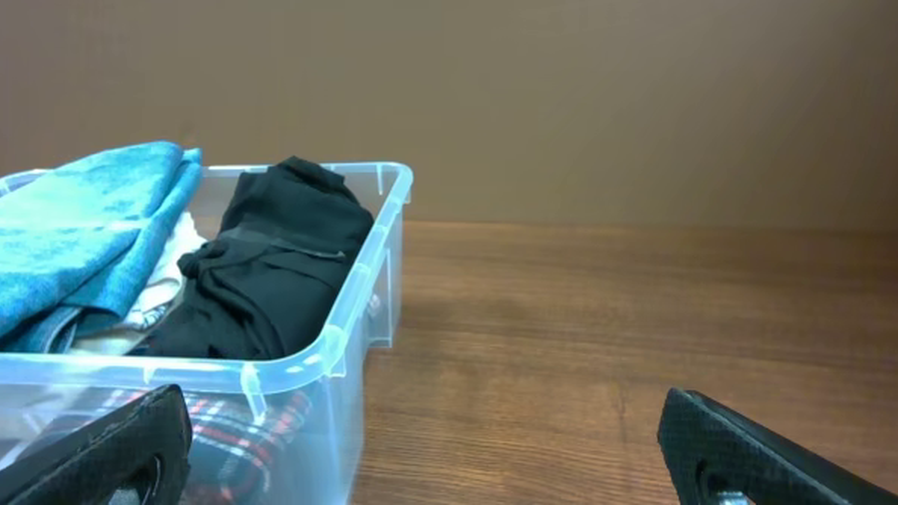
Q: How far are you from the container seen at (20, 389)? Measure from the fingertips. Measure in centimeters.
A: Distance is 23.2 cm.
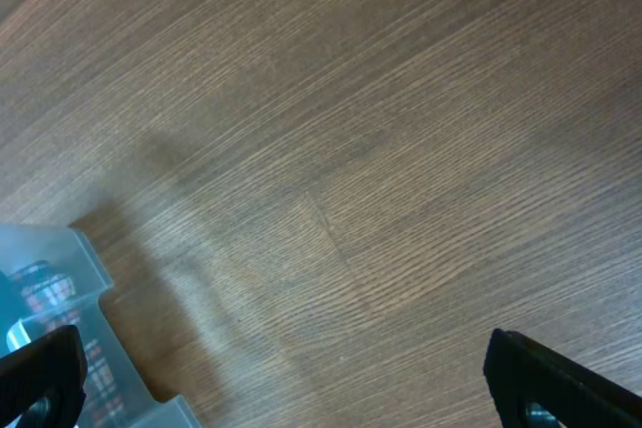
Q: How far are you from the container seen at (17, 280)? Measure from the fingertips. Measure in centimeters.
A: Distance is 27.5 cm.
